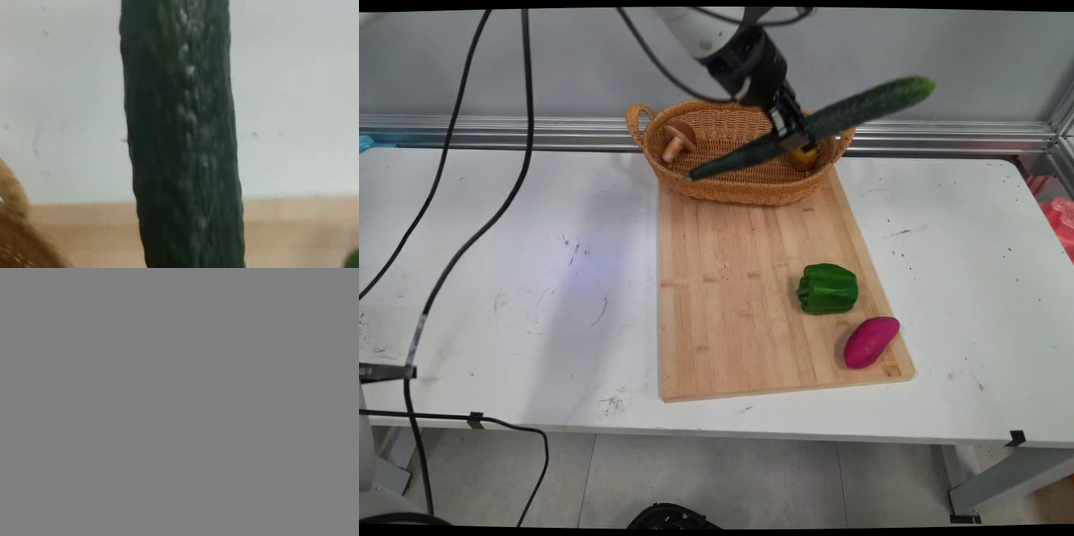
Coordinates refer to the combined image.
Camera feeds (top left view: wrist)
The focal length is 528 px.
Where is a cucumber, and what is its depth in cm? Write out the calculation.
Pixel: (185, 199)
Opposite edges: (134, 192), (239, 185)
Size in the image = √((239 - 134)² + (192 - 185)²) = 105 px
Real size ≈ 2.9 cm
Distance from the camera = focal length · real size / size in the image = 528 · 2.9 / 105 = 14.6 cm
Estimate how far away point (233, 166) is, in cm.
14.2
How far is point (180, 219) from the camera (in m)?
0.137
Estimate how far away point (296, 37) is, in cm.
48.2
